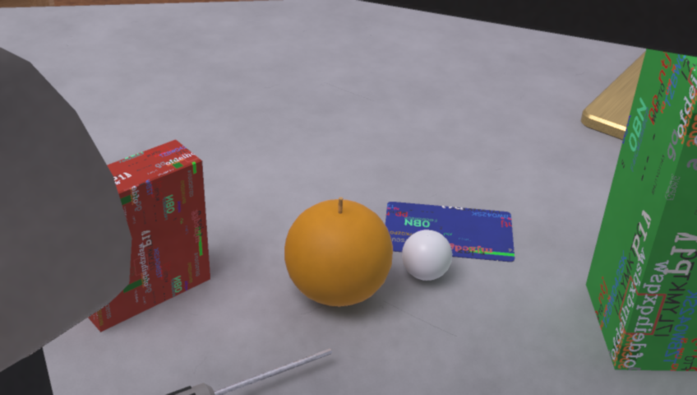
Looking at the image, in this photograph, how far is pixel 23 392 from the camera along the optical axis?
28.8 centimetres

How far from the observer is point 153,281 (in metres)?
0.521

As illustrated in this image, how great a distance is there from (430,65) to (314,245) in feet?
1.108

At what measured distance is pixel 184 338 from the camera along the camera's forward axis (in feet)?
1.679

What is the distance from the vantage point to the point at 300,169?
65.6 cm

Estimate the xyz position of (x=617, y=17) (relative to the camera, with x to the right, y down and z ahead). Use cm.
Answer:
(5.9, -3.9, 19.5)

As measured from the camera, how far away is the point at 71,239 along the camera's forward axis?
261 mm

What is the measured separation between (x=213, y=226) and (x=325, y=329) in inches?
4.77

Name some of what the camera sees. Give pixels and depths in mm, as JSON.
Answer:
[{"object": "card", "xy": [457, 227], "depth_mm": 605}]

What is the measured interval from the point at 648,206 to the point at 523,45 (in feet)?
1.328

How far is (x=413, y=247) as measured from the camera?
54.5 centimetres

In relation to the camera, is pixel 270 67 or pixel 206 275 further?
pixel 270 67

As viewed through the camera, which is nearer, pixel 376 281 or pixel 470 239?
pixel 376 281

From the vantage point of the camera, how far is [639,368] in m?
0.503

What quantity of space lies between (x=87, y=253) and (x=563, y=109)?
1.797ft

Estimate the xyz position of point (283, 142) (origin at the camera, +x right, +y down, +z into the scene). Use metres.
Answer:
(-0.049, -0.042, 0.684)

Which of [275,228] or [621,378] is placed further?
[275,228]

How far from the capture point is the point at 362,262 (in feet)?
1.654
